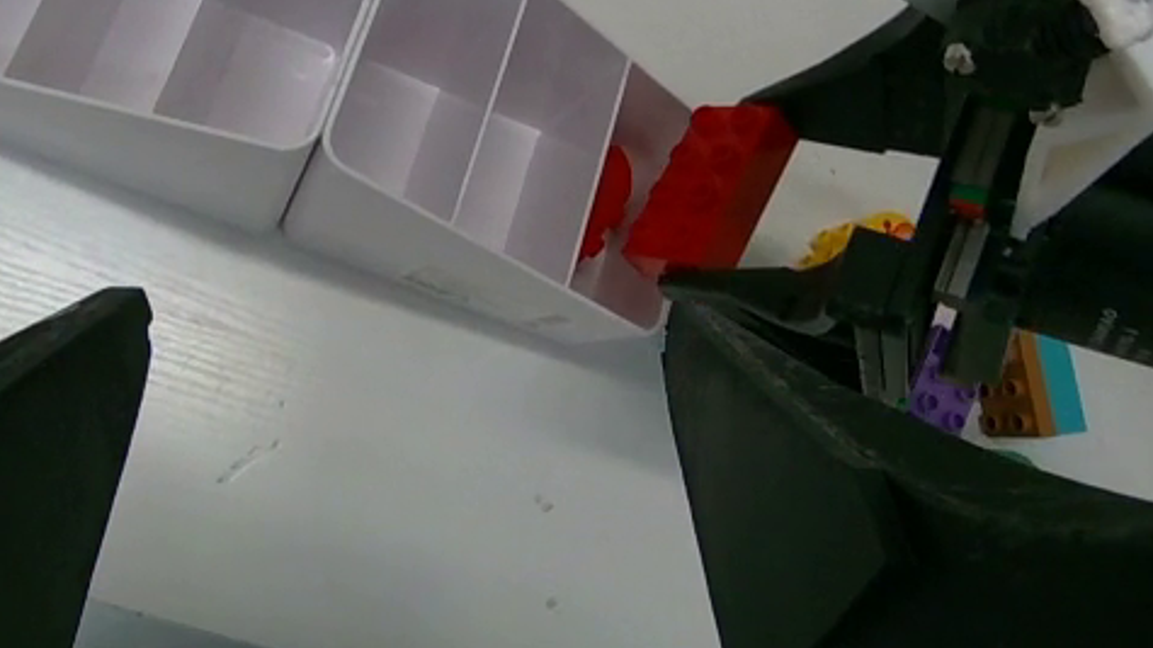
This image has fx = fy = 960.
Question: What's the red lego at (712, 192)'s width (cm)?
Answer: 3.4

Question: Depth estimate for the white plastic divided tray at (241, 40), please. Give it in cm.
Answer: 40.7

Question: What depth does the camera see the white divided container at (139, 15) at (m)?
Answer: 0.393

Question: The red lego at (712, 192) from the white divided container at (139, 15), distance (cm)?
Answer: 24.0

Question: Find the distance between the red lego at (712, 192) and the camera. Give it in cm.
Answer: 31.0

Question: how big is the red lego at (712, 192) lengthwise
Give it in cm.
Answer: 6.0

